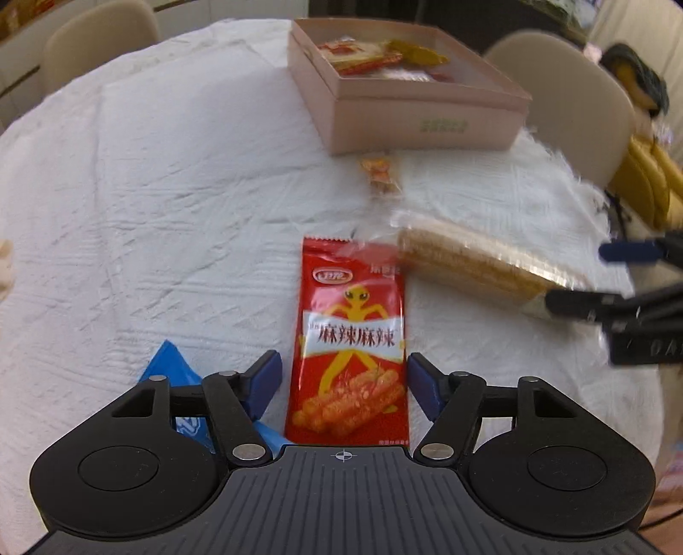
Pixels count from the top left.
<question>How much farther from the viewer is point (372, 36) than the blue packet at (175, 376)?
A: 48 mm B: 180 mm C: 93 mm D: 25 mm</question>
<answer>B</answer>
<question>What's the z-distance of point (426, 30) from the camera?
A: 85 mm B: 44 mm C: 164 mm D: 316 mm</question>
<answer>D</answer>
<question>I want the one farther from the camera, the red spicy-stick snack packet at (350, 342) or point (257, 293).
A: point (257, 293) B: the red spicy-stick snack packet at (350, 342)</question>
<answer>A</answer>
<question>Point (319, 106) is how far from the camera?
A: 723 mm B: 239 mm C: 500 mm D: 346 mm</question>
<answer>B</answer>
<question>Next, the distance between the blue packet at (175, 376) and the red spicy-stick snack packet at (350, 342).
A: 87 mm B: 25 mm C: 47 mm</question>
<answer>A</answer>
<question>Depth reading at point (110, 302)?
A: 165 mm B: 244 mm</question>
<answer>A</answer>
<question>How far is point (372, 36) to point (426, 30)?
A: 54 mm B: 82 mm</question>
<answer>B</answer>
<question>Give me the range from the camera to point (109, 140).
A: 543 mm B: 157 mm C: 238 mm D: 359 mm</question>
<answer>C</answer>
